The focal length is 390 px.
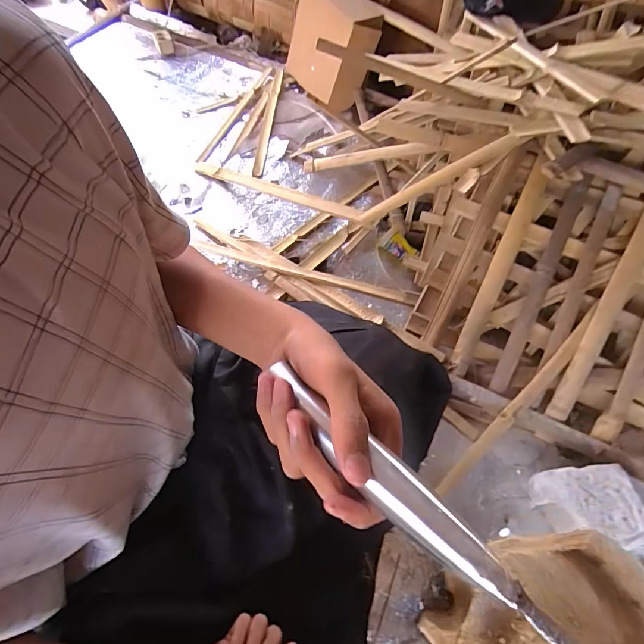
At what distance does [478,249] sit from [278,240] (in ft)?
1.42

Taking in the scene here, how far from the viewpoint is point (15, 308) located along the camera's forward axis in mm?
172

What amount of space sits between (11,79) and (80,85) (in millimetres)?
37

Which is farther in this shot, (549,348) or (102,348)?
(549,348)

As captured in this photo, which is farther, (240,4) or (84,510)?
(240,4)

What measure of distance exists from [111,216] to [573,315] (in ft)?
2.58

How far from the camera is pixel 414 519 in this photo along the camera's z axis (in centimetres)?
21.8

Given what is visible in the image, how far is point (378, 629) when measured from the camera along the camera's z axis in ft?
1.95

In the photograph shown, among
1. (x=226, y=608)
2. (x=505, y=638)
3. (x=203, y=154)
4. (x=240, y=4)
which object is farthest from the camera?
(x=240, y=4)

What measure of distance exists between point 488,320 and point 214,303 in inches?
22.58

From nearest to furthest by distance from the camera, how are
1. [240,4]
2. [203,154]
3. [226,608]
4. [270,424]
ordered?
[270,424] < [226,608] < [203,154] < [240,4]

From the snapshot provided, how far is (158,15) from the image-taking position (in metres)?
1.19

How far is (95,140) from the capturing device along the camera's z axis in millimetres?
202

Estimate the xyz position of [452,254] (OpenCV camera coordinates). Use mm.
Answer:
(260, -141, 788)

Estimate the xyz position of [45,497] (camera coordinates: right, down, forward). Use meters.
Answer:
(-0.167, 0.105, 0.231)

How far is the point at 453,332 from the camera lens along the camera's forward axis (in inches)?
30.87

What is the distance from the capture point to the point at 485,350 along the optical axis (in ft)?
2.55

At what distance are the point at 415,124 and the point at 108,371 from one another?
884mm

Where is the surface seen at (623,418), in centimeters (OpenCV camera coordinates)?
(51.4, 16.0, 71.2)

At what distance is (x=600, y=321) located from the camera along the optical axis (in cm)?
73.1

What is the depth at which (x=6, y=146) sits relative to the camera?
0.16 m

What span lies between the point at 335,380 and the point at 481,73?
34.27 inches

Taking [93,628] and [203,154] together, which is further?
[203,154]
